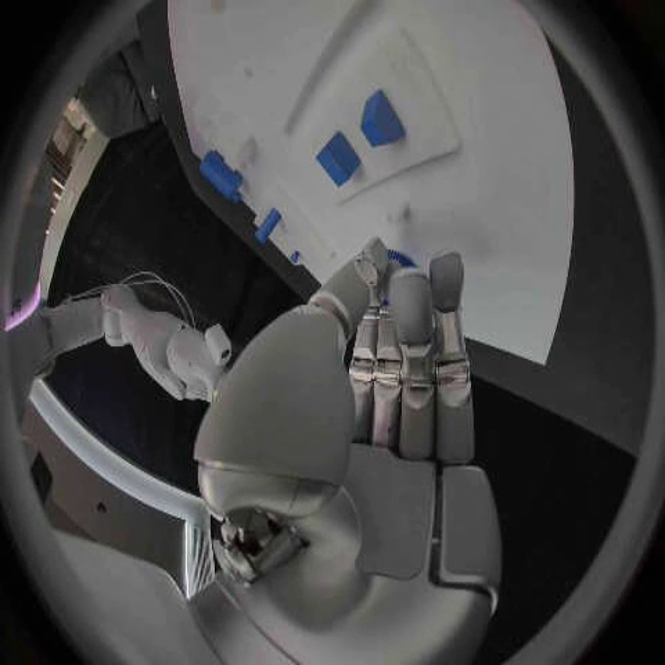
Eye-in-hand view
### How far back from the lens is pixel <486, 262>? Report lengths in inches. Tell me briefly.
Depth: 3.8in.

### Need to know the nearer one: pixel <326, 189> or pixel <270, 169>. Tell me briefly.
pixel <326, 189>

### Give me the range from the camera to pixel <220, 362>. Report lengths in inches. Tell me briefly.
11.0in, roughly.

